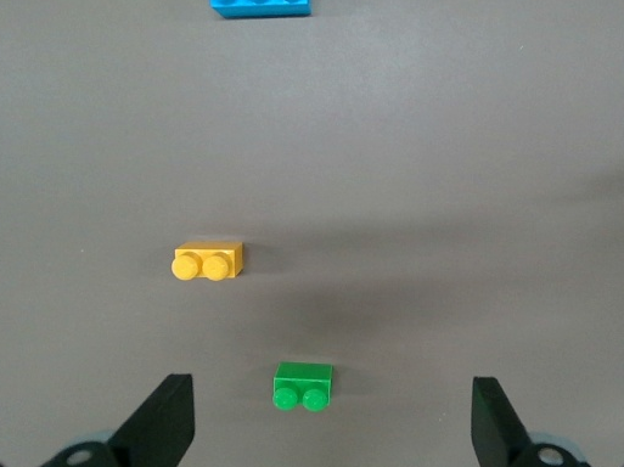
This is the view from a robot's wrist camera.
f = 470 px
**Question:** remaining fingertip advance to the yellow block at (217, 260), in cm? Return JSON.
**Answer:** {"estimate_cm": 31.1}

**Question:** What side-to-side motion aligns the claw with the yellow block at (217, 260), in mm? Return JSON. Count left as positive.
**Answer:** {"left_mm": 140}

